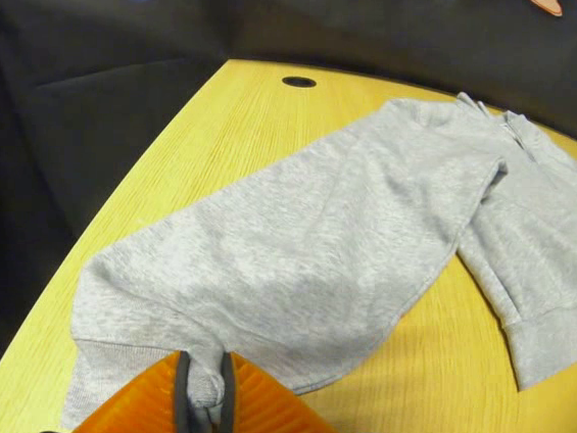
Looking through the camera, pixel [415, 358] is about one hundred sixty-four millimetres away.
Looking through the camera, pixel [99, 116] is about four hundred ninety millimetres away.
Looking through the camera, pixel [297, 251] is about one hundred ninety-one millimetres away.
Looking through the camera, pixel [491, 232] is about two hundred thirty millimetres away.
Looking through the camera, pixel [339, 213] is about two hundred twenty-three millimetres away.
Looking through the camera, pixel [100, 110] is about four hundred eighty-five millimetres away.
